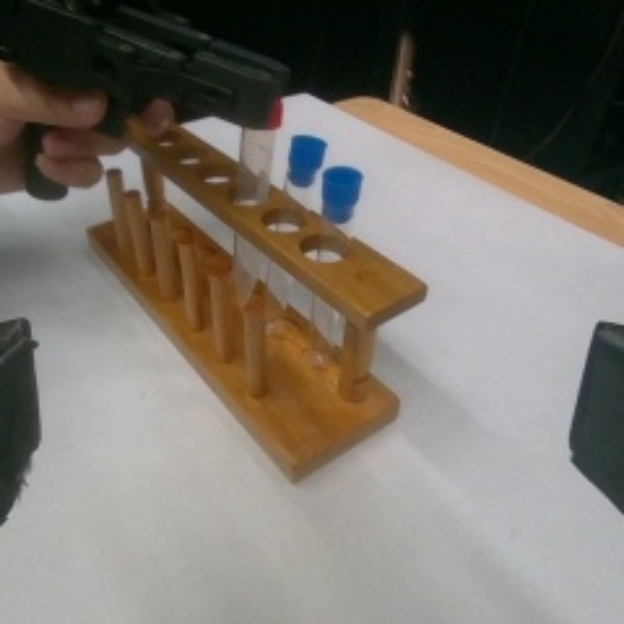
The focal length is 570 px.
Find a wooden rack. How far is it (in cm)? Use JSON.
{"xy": [310, 409], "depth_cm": 27.4}
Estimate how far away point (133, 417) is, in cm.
29.1
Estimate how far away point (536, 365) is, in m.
0.314
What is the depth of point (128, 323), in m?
0.346
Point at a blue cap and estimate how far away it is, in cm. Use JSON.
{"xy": [341, 175], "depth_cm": 23.2}
